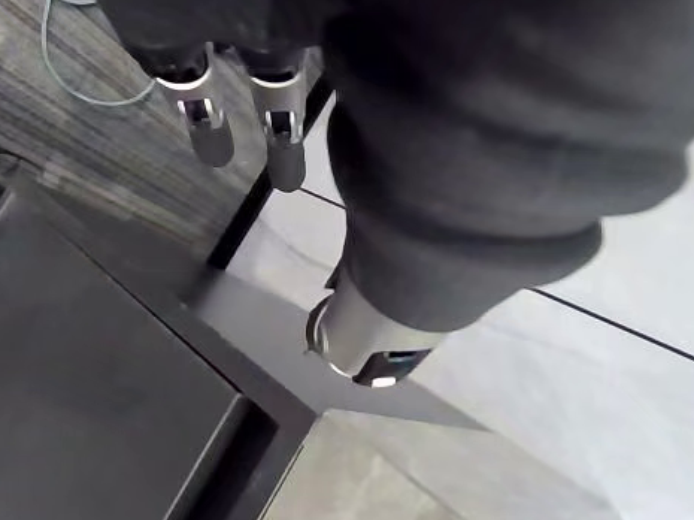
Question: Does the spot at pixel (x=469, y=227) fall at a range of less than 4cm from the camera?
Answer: No.

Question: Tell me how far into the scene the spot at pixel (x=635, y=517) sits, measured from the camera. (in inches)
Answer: Roughly 20in from the viewpoint.

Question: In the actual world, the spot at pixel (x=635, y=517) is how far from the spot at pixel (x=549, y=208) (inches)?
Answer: Straight line: 24in.

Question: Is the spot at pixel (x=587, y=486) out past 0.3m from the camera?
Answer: Yes.

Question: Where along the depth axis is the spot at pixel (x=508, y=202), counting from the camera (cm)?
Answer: Maybe 6cm.

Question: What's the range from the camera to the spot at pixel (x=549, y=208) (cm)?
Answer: It's 6cm away.

